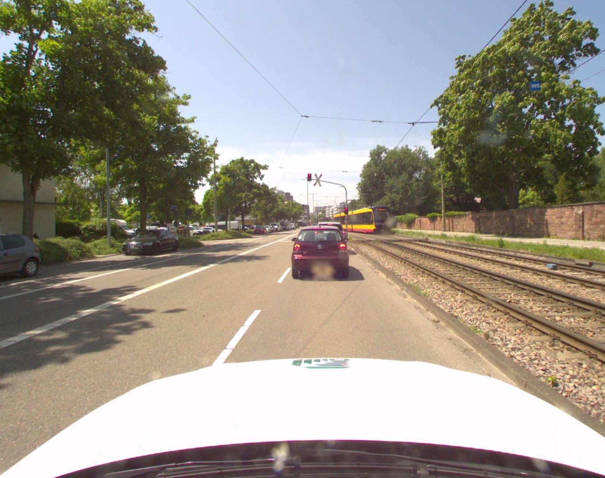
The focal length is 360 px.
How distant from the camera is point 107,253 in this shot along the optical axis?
68.4 ft

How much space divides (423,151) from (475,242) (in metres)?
58.3

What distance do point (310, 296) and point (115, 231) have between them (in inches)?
997

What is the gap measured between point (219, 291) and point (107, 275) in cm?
587

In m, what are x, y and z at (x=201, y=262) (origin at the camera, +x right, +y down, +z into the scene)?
(-4.03, 0.92, 14.65)

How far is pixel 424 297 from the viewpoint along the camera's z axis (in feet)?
22.5

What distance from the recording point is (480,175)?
95.1 ft

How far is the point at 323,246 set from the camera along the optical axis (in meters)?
9.68

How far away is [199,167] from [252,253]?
11.4 meters

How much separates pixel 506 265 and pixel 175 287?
10.5 m

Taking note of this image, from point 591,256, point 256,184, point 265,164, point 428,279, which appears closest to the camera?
point 428,279

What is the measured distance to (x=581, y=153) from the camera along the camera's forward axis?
24.1 metres

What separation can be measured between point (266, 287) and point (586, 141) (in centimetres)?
2452

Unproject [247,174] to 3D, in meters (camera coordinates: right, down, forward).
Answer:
(-8.56, -10.19, 56.24)

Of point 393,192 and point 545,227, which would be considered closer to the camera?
point 545,227

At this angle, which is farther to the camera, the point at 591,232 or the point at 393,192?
the point at 393,192

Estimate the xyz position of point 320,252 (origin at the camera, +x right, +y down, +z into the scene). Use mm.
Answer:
(521, 347, 9713)

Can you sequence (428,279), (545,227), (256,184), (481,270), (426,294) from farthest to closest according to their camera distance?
(256,184) → (545,227) → (481,270) → (428,279) → (426,294)

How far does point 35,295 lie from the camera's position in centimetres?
861

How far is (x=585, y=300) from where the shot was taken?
6.21m

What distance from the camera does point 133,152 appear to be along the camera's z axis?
80.6 ft

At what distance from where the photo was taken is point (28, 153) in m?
14.5

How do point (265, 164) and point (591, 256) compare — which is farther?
point (265, 164)
